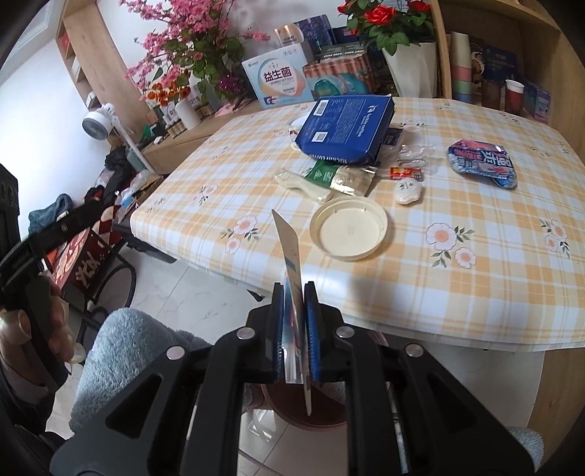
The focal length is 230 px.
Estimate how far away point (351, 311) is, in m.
0.21
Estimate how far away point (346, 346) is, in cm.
7.1
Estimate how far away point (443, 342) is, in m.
0.17
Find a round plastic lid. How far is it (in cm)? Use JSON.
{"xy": [348, 229], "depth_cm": 26.8}
